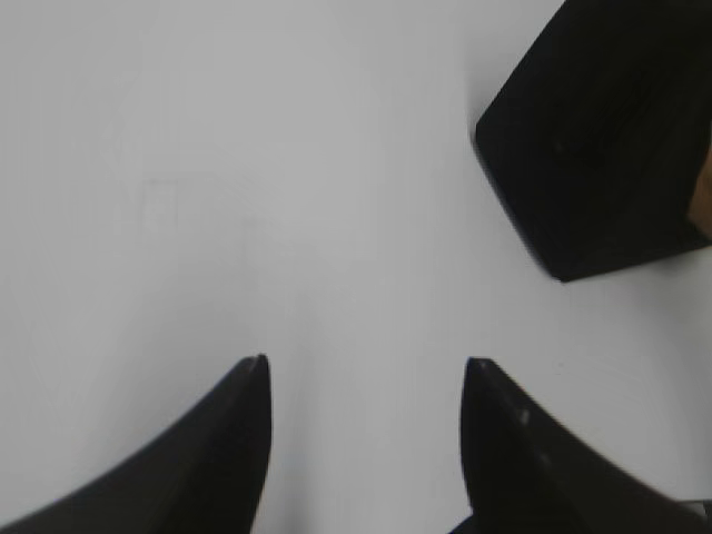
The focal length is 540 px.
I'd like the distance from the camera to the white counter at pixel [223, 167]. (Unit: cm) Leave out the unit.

43.3

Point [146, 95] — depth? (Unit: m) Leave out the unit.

0.463

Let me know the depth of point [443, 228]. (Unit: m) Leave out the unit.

0.423

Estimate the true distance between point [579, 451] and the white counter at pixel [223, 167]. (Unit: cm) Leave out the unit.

39.0

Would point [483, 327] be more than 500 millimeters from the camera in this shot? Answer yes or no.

No.

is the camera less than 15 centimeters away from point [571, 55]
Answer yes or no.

No.

